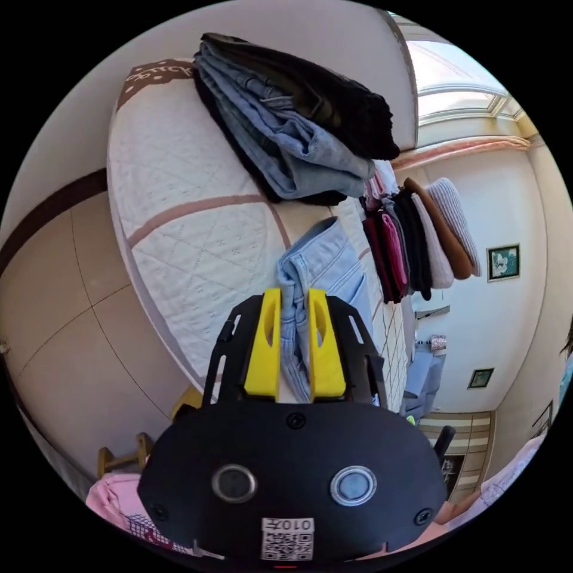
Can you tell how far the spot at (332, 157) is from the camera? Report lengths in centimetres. 14.5 centimetres.
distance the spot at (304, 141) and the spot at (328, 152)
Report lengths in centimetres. approx 2.7 centimetres
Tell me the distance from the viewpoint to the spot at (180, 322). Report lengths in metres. About 0.165 metres from the camera.
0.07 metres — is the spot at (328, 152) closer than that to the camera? No
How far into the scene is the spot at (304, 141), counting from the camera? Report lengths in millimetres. Depth: 129 millimetres.
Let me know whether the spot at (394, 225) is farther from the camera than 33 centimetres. Yes
